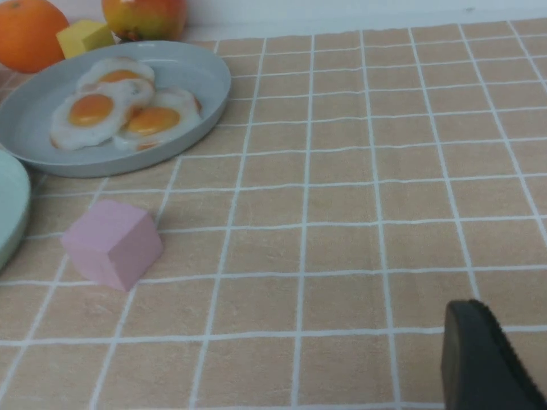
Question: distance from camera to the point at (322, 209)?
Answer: 333 millimetres

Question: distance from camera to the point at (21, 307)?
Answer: 305 millimetres

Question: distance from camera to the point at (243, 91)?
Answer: 459 millimetres

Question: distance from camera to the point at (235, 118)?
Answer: 428 millimetres

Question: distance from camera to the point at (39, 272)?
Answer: 323 millimetres

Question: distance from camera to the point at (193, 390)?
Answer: 251 millimetres

